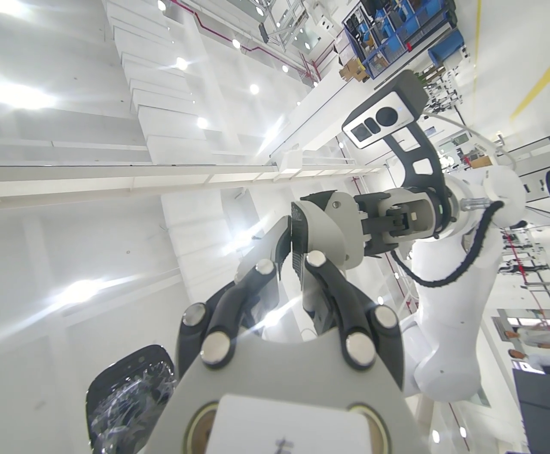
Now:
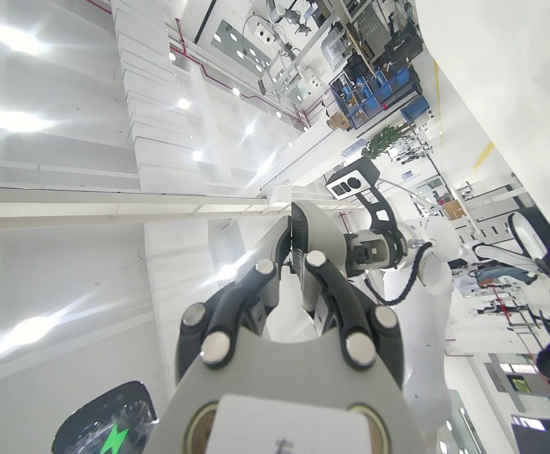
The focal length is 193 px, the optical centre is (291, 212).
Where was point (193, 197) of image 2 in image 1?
[203, 168]
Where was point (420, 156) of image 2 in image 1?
[446, 108]
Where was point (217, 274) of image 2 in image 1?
[234, 240]
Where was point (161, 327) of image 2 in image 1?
[189, 287]
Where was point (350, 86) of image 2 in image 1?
[368, 22]
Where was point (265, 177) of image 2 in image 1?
[274, 143]
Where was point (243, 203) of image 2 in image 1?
[253, 171]
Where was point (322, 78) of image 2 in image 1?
[334, 16]
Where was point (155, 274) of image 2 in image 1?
[177, 242]
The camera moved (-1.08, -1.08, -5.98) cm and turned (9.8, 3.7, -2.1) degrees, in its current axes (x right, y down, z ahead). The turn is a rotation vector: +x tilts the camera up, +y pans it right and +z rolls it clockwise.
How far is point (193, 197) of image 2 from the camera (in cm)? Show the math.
Match in image 1: (203, 168)
Lens distortion: small
Corrected for the turn = (203, 168) rotated by (-9.8, -3.7, 2.1) degrees = (191, 197)
Shift in x = 191 − 193 = -2 px, too small to triangulate
Depth by eye ≈ 455.5 cm
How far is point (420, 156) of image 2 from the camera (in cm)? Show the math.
Match in image 1: (446, 108)
Lens distortion: small
Corrected for the turn = (446, 108) rotated by (-9.8, -3.7, 2.1) degrees = (420, 156)
Shift in x = 420 − 420 = 0 px, too small to triangulate
Depth by eye ≈ 582.5 cm
